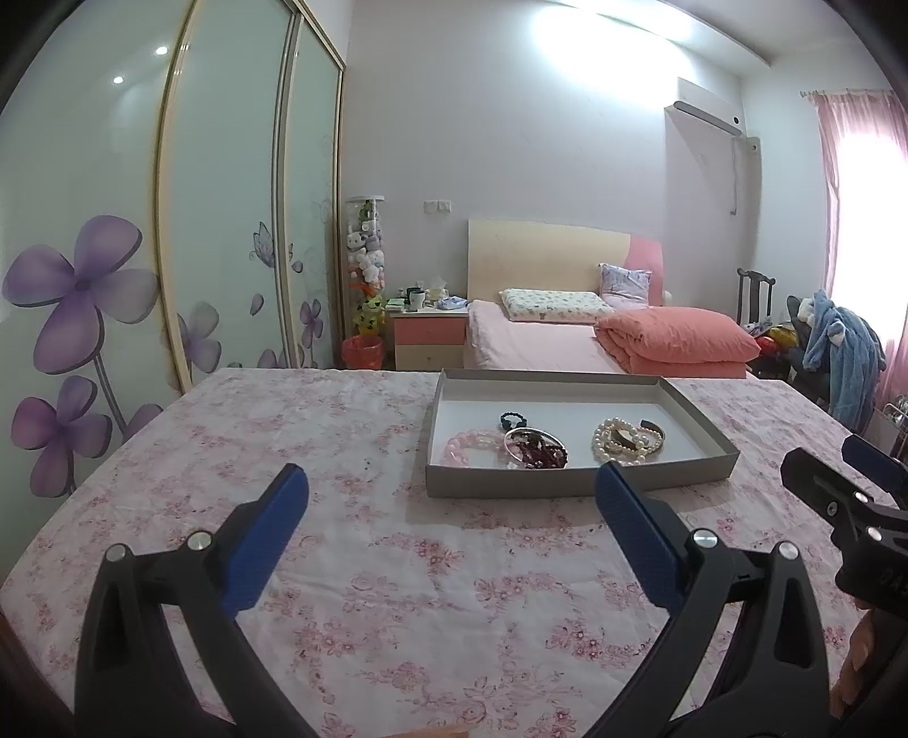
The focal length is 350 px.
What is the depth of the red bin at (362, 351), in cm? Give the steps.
True size ≈ 27.4 cm
Edge pixels: (341, 351), (385, 351)
Size in pixels = 385 − 341 = 44 px
Distance from the camera = focal length × true size / size in pixels = 350 × 27.4 / 44 = 218.0 cm
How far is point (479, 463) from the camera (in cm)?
32.9
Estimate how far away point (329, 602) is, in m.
0.182
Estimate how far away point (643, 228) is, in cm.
219.1
